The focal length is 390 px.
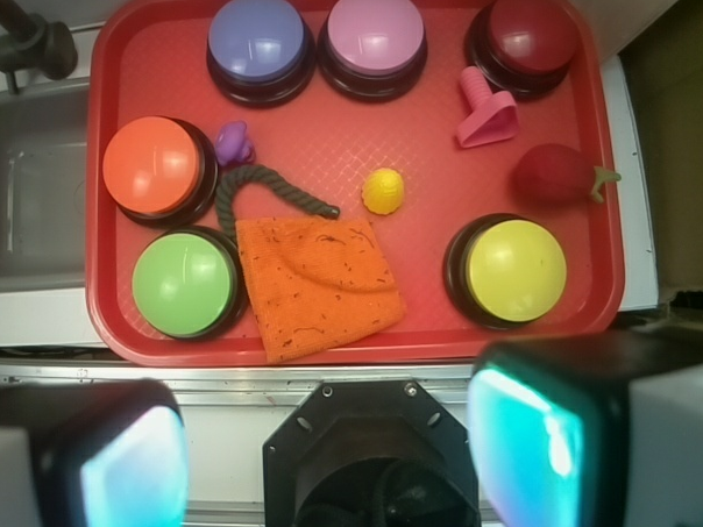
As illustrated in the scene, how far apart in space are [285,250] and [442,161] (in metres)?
0.144

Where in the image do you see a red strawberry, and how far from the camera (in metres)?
(555,176), 0.273 metres

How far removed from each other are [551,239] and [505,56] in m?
0.143

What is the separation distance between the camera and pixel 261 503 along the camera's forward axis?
27.5 cm

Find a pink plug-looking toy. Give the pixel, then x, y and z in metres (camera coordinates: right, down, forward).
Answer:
[487, 114], at (0.099, -0.108, 0.279)

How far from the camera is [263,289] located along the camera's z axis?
265mm

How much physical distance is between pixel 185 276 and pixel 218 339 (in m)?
0.057

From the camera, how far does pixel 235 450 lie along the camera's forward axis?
0.912 ft

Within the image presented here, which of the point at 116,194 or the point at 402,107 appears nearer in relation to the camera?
the point at 116,194

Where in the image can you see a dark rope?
[248, 173]

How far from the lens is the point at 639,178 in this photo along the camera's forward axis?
1.086 ft

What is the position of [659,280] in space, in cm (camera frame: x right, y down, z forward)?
(26.8, 1.5, 32.5)

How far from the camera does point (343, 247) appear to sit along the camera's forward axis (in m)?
0.278

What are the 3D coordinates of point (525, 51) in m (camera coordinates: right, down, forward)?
(0.133, -0.161, 0.287)

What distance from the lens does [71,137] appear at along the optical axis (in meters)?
0.294

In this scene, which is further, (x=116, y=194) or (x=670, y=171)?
(x=670, y=171)

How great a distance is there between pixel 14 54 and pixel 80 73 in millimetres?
52

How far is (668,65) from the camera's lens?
0.306 metres

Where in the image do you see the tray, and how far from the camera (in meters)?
(118, 330), 0.276 meters

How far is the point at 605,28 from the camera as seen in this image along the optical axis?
0.309m

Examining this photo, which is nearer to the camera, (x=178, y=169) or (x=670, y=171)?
(x=178, y=169)
